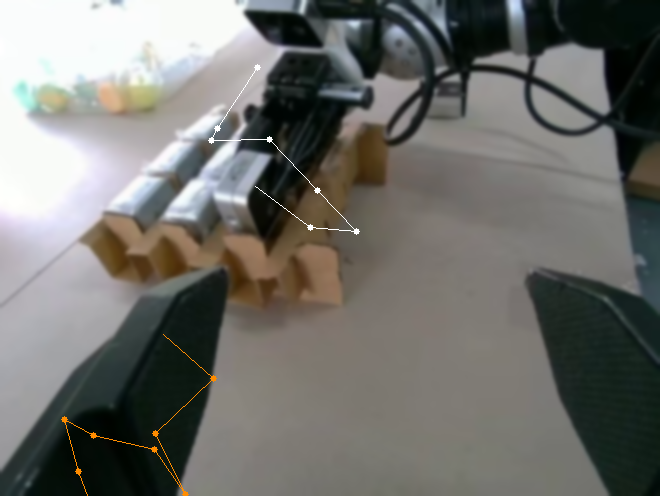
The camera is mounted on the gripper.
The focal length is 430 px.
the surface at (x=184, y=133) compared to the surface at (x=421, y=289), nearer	The surface at (x=421, y=289).
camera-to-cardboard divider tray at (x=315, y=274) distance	9.8 inches.
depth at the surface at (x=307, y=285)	10.1 inches.
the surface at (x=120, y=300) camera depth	10.4 inches.
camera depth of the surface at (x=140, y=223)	10.8 inches.
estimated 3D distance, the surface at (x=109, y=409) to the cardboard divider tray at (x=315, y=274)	7.6 inches.
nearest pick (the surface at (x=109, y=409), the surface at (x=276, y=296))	The surface at (x=109, y=409).
